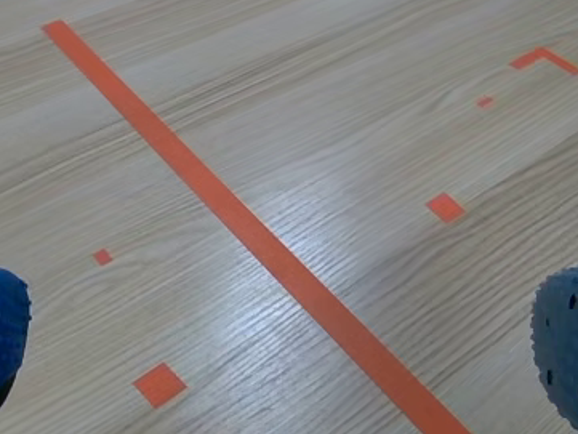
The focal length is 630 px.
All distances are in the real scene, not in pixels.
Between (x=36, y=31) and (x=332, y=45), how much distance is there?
0.24 m

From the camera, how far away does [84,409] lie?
0.30 m

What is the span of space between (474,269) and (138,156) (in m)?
0.23

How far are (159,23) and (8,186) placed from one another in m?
0.20

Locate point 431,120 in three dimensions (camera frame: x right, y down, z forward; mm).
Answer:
(101, -68, 471)

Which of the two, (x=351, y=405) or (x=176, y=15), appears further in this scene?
(x=176, y=15)

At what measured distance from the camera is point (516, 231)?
0.41 metres

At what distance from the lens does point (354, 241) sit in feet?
1.27

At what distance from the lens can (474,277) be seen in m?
0.38

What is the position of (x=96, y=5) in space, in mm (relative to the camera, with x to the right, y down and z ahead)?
(-162, -178, 531)

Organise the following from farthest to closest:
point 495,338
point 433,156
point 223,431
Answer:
1. point 433,156
2. point 495,338
3. point 223,431

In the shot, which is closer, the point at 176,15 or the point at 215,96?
the point at 215,96

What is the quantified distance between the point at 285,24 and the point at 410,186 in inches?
7.72

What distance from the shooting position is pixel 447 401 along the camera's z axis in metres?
0.32

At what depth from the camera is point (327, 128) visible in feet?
1.49

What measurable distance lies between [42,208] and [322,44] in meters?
0.26

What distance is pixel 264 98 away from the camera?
0.47 m

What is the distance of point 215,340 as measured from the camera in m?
0.33

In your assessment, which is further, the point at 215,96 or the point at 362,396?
the point at 215,96

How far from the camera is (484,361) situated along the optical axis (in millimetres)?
342

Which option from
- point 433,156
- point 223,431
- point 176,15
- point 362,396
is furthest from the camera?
point 176,15

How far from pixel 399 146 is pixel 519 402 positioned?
19.4 centimetres

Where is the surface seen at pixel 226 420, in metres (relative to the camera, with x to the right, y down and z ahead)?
(-0.031, 0.101, 0.304)
